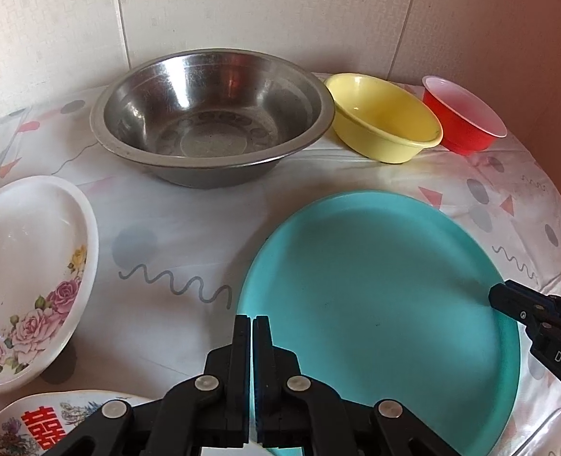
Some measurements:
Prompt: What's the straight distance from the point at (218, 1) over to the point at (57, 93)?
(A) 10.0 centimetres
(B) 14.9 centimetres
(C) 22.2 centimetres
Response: (C)

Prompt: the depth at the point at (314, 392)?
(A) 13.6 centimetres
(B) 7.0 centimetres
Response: (B)

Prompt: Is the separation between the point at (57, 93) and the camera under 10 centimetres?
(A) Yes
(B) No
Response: (B)

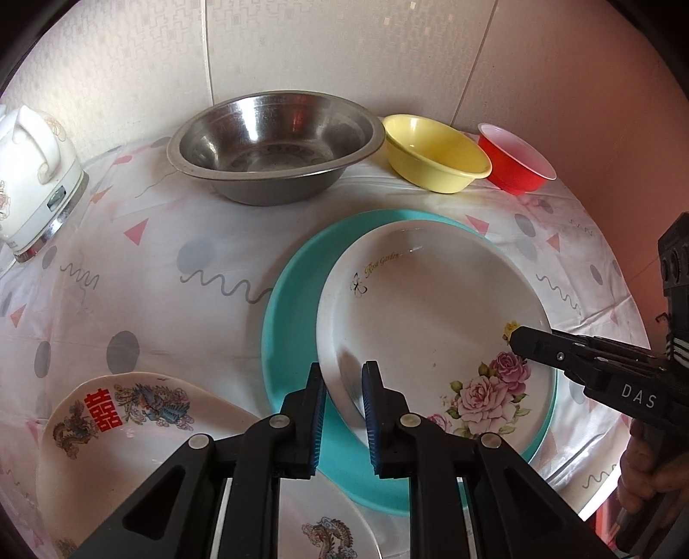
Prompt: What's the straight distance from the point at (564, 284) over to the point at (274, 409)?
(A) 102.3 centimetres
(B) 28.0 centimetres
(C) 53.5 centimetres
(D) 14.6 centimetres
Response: (B)

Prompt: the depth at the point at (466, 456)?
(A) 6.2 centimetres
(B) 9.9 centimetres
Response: (A)

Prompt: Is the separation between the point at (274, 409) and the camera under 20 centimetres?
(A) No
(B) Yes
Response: (B)

